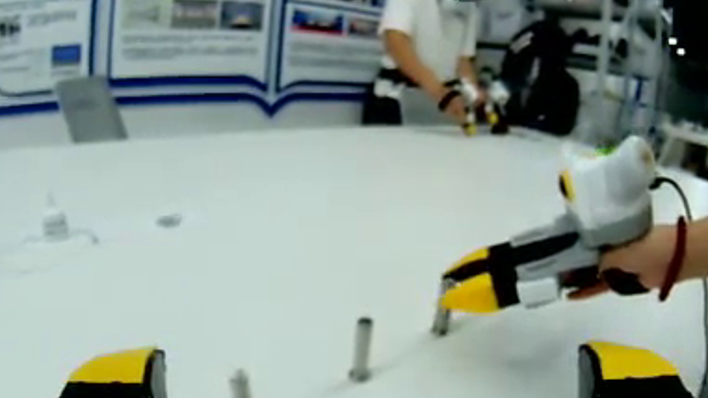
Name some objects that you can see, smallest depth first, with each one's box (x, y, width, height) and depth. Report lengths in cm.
gray chair: [56, 76, 70, 67]; 123.2 cm
black backpack: [500, 19, 80, 117]; 230.4 cm

